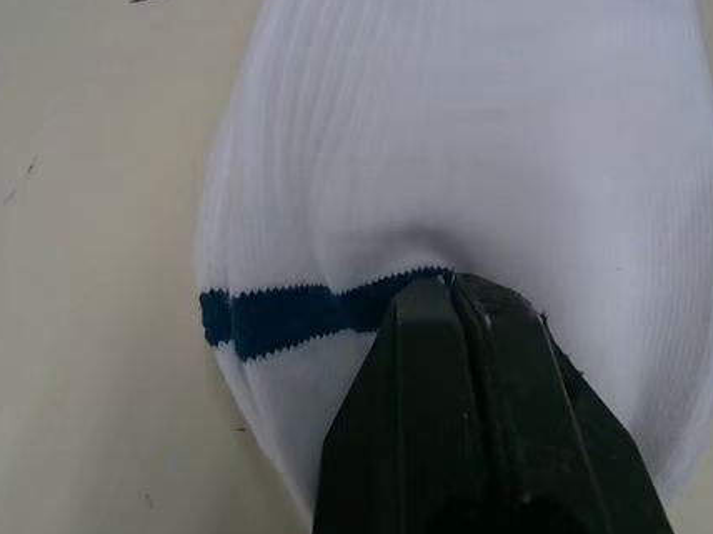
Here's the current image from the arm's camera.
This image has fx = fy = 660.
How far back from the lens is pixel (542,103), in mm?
roughly 106 mm
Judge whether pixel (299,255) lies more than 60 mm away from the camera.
yes
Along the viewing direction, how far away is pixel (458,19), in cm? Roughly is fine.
roughly 11 cm
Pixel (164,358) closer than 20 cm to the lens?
yes
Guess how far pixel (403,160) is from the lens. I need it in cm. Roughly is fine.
roughly 10 cm
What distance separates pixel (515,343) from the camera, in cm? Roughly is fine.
roughly 7 cm
